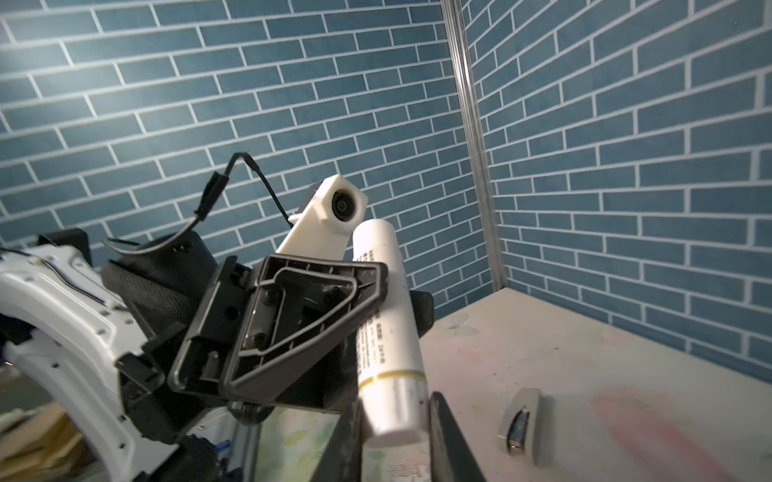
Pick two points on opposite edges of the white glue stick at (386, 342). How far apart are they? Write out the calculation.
Real span ≈ 9.2 cm
Edge pixels: (370, 220), (400, 445)
Span in pixels = √((400 - 370)² + (445 - 220)²) = 227 px
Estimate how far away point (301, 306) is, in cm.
14.0
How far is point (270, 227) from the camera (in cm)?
63.2
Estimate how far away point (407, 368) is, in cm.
9.4
